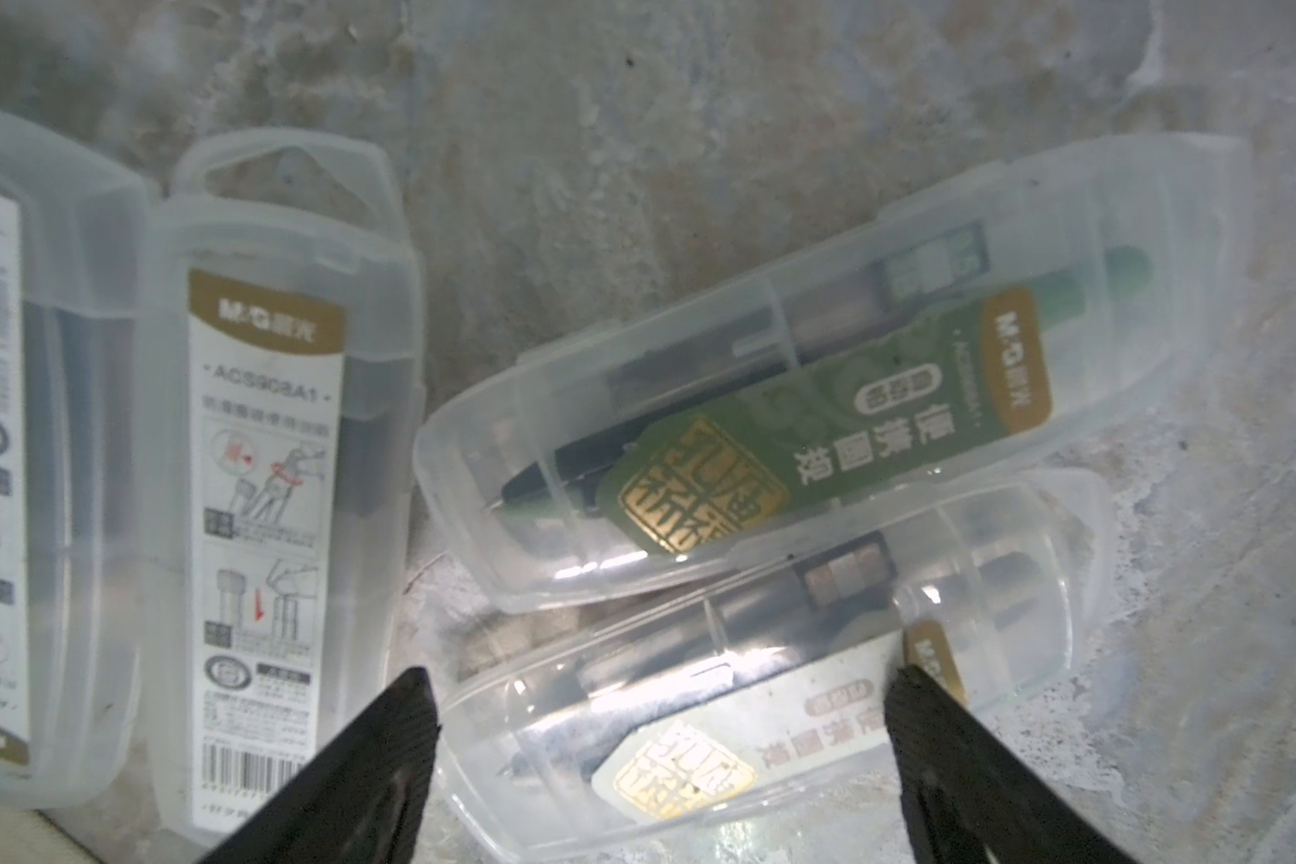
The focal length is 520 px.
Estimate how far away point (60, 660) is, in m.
0.104
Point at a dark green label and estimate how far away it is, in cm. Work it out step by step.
Pixel: (939, 389)
Edge pixels: (605, 514), (1041, 348)
Span in the image = √((1041 − 605)² + (514 − 348)²) = 467 px
True span ≈ 7.4 cm
Distance = focal length × true span / span in the image = 520 × 7.4 / 467 = 8.2 cm
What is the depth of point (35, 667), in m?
0.102
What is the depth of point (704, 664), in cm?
10.1
